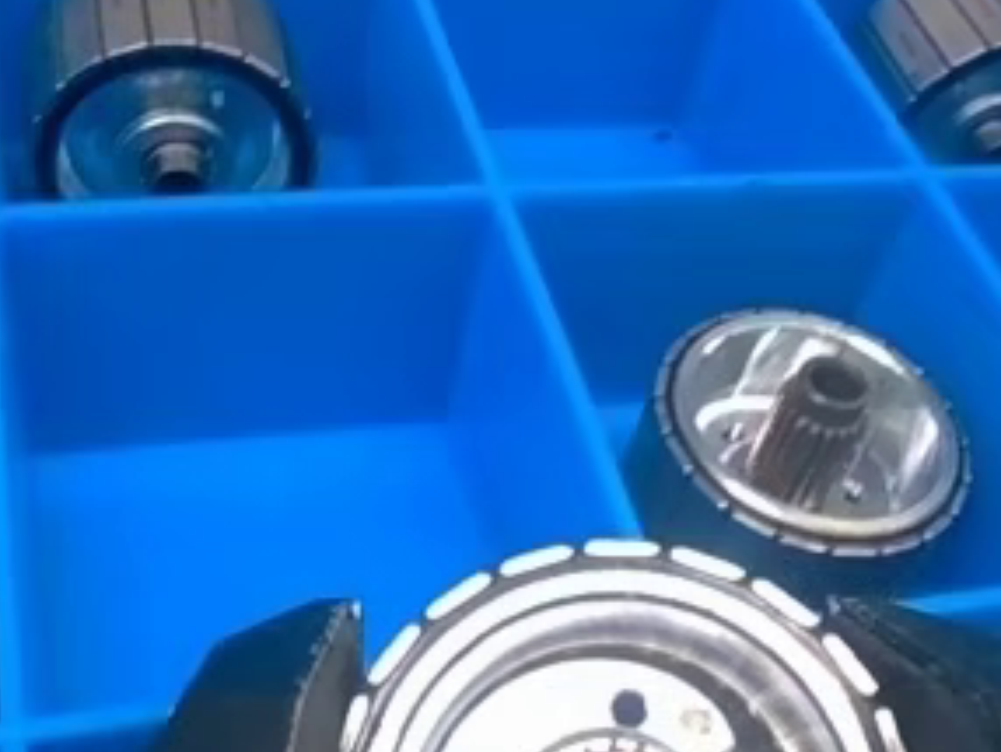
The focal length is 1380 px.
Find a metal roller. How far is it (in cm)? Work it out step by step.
Position in the image: (162, 75)
Opposite edges: (40, 75), (292, 67)
Span in the image = √((292 − 40)² + (75 − 67)²) = 252 px
Actual span ≈ 2.7 cm
Distance from the camera = focal length × actual span / span in the image = 1380 × 2.7 / 252 = 14.8 cm
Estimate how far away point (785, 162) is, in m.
0.176
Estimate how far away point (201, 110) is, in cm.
15.2
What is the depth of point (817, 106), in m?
0.169
